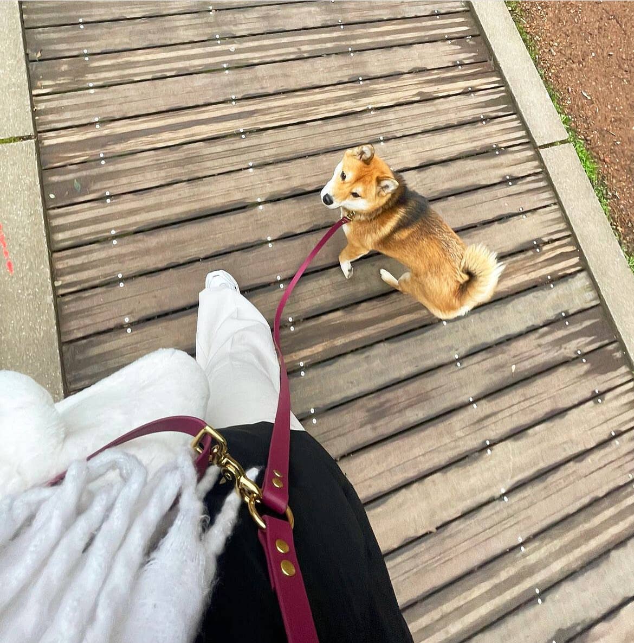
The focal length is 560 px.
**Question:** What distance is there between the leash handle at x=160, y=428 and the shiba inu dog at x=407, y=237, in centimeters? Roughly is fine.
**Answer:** roughly 79 cm

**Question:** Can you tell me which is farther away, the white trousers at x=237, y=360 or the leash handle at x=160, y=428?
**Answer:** the white trousers

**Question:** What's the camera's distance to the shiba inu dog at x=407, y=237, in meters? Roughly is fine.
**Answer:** roughly 1.26 m

